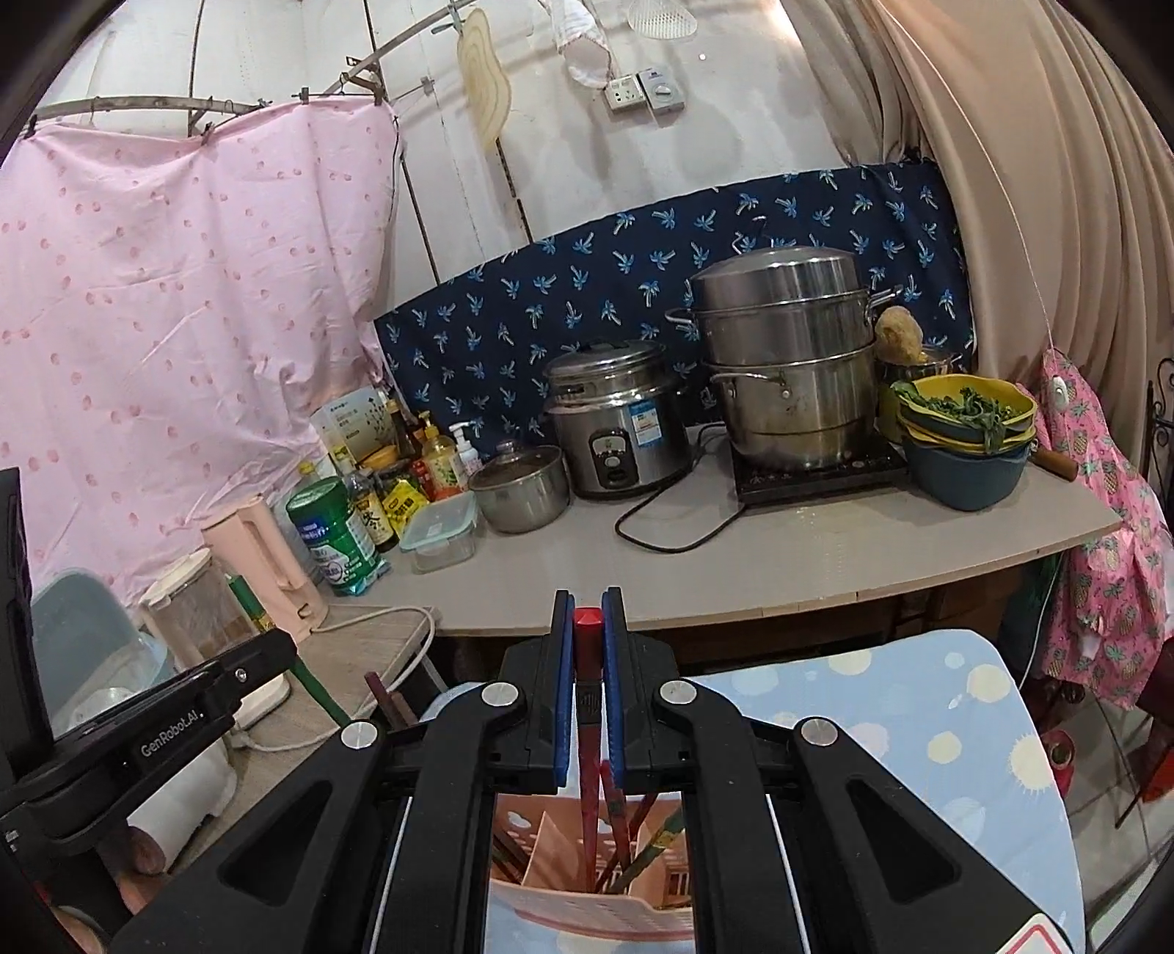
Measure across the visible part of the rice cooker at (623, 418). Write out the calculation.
Physical span ≈ 22.6 cm
Edge pixels: (555, 428), (679, 410)
Span in pixels = sqrt((679 - 555)^2 + (428 - 410)^2) = 125 px
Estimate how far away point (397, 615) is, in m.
0.622
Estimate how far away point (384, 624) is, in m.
0.608
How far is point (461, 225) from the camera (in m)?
1.007
